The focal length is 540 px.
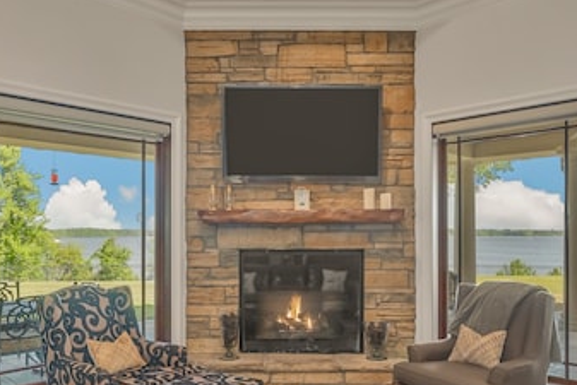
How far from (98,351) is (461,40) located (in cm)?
362

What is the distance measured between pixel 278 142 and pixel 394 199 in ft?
3.65

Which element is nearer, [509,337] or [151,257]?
[509,337]

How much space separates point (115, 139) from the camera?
177 inches

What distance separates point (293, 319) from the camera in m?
4.61

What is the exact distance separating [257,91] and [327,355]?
233 cm

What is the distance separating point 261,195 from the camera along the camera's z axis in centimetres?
471

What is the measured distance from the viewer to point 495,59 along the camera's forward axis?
4277 millimetres

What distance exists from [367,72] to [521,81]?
1260 millimetres

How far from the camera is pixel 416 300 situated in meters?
4.55

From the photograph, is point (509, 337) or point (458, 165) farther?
point (458, 165)

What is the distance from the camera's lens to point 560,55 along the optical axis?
3.94 meters

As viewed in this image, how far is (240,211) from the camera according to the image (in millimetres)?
4486

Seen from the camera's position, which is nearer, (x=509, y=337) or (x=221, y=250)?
(x=509, y=337)

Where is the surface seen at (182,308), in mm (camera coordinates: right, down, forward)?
(-904, 999, 4521)

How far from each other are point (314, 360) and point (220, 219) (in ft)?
4.60

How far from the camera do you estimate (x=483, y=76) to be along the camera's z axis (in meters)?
4.34

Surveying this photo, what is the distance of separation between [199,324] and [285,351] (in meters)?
0.77

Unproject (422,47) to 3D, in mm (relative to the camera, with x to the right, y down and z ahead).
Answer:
(1133, -1215, 4730)

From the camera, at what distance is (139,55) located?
177 inches

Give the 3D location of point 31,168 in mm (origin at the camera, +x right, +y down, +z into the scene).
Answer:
(-1910, -165, 4066)
